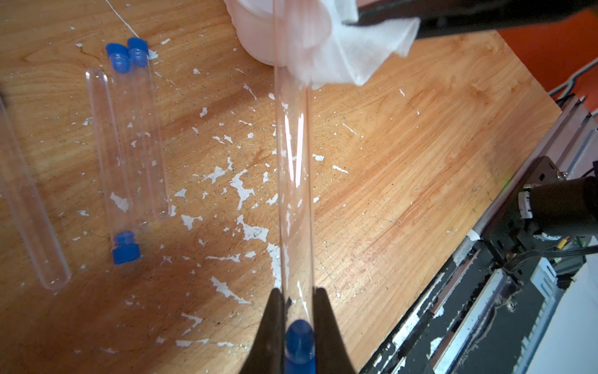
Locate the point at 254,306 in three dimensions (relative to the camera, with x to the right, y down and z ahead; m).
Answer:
(-0.041, 0.100, 0.177)

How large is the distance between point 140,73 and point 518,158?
1.645 feet

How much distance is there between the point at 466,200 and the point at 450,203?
0.093ft

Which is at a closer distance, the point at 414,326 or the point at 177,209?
the point at 177,209

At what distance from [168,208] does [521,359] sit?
0.394 m

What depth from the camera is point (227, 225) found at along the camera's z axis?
7.43 inches

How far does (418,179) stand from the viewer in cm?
25.8

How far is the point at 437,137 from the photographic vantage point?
285mm

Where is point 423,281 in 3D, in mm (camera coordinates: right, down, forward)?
(129, 101, 224)

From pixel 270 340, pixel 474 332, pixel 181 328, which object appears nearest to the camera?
pixel 270 340

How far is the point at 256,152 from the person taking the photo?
0.213m

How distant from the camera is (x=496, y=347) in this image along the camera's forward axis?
0.226 metres

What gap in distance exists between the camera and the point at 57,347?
0.465 feet

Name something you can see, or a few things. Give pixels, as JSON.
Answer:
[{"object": "held tube", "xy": [292, 161]}]

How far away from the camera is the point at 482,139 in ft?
1.009

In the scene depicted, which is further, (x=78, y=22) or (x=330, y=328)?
(x=78, y=22)

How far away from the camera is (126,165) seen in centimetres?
17.9

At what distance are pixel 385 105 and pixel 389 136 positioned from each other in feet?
0.138
